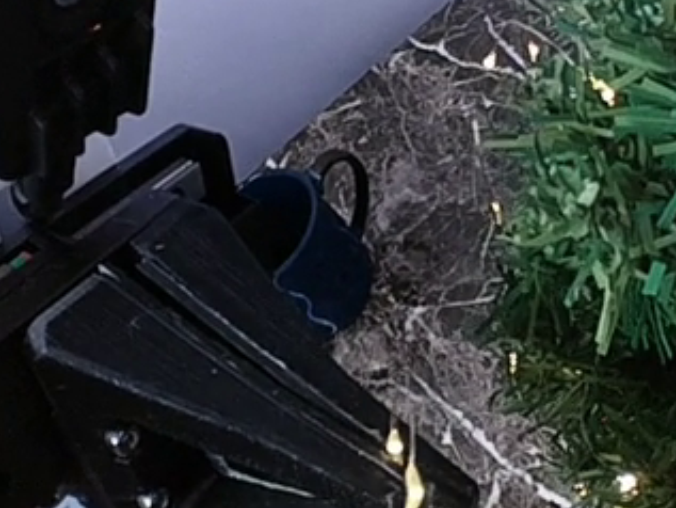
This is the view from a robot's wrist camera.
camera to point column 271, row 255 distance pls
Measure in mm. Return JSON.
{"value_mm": 496}

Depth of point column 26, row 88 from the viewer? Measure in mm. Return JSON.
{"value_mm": 100}

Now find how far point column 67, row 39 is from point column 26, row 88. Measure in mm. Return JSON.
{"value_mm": 9}

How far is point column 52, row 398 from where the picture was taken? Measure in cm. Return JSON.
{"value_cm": 12.7}

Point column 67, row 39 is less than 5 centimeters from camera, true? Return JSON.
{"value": false}

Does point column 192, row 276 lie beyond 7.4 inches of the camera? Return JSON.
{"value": false}

